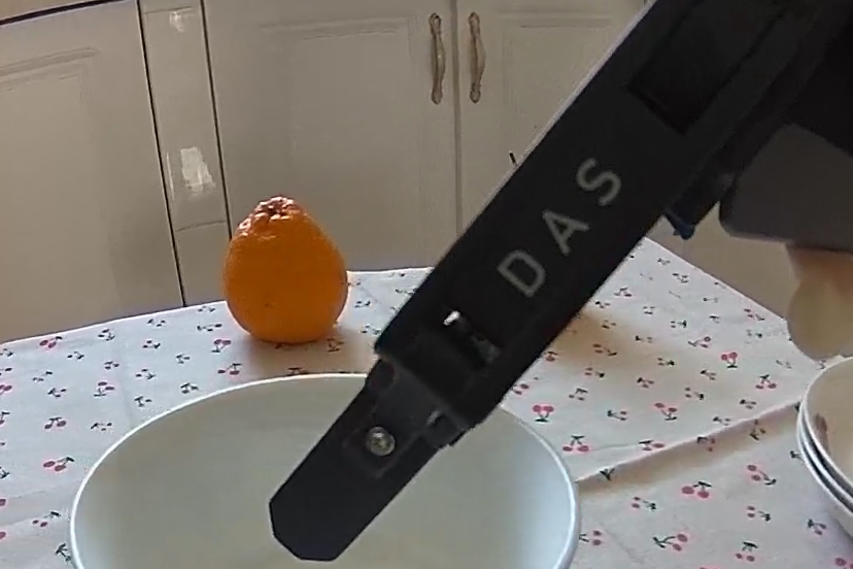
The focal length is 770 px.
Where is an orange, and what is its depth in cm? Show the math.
Location: (286, 271)
Endpoints: (260, 202), (304, 343)
Size in the image = √((304 - 260)² + (343 - 202)²) = 148 px
Physical size ≈ 9.5 cm
Depth = focal length × physical size / size in the image = 770 × 9.5 / 148 = 49.4 cm
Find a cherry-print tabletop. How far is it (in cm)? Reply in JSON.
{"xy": [673, 493], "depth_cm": 35.3}
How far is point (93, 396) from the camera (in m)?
0.470
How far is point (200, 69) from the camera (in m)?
1.010
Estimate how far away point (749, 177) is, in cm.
11.8
